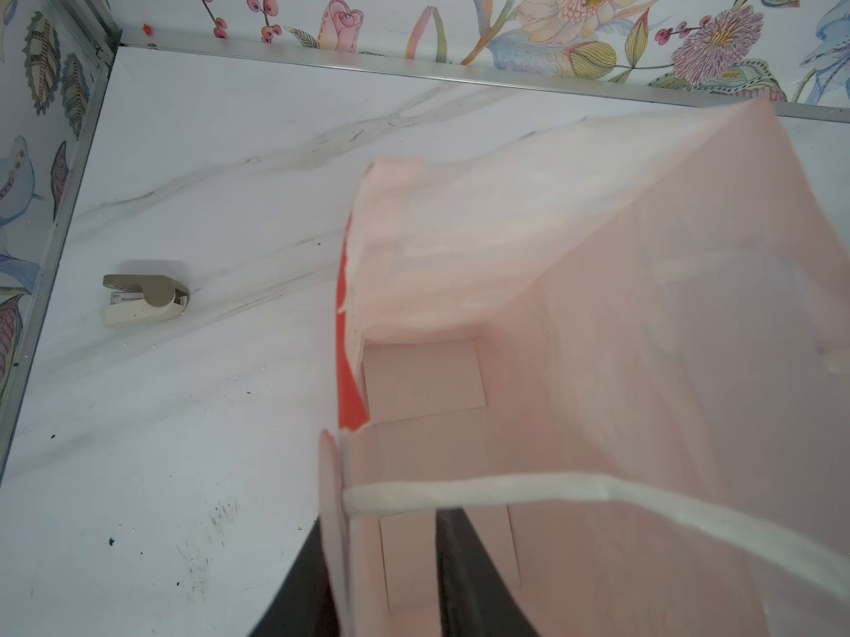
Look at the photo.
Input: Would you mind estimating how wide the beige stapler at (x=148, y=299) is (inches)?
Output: 1.5
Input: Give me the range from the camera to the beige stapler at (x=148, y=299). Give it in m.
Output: 0.306
